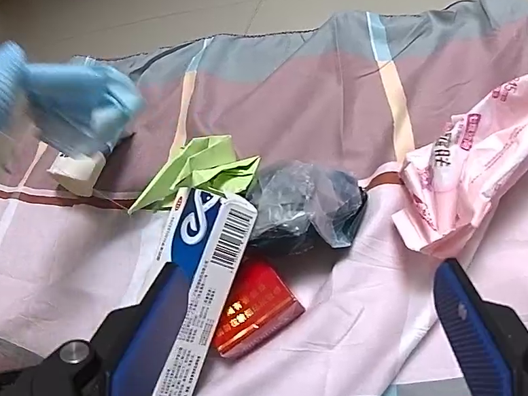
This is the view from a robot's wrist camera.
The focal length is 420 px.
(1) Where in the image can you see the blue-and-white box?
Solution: [202, 282]
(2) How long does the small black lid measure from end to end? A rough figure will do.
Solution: This image doesn't seem to have a small black lid in it.
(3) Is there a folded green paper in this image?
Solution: Yes
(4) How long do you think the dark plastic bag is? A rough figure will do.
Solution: I'd guess 69 mm.
